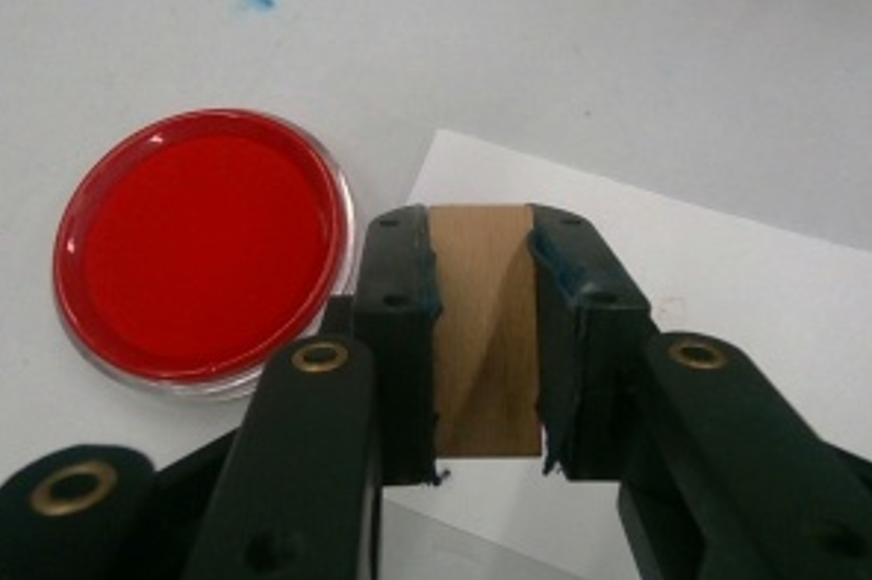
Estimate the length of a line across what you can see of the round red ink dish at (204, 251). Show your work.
Actual size ≈ 7.7 cm
Opposite edges: (94, 354), (311, 137)
Size in the image = √((311 - 94)² + (354 - 137)²) = 307 px
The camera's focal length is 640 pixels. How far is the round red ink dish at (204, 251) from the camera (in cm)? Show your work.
Depth = focal length × actual size / size in the image = 640 × 7.7 / 307 = 16.1 cm
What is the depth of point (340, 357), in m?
0.08
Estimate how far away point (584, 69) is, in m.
0.19
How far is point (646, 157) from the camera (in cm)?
17.7
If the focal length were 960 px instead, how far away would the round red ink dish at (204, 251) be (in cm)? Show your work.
Depth = focal length × actual size / size in the image = 960 × 7.7 / 307 = 24.1 cm
